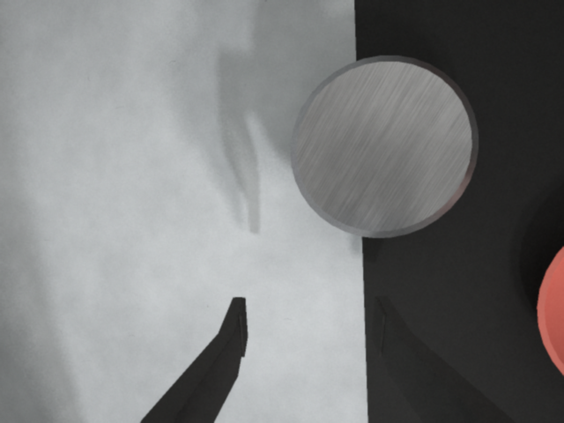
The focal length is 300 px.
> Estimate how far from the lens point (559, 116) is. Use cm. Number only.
15.2
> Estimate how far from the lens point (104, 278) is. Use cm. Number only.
22.8
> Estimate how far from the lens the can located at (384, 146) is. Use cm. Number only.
14.0
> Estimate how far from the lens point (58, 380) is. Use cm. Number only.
25.0
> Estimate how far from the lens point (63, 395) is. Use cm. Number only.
25.1
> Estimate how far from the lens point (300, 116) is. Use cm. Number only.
14.9
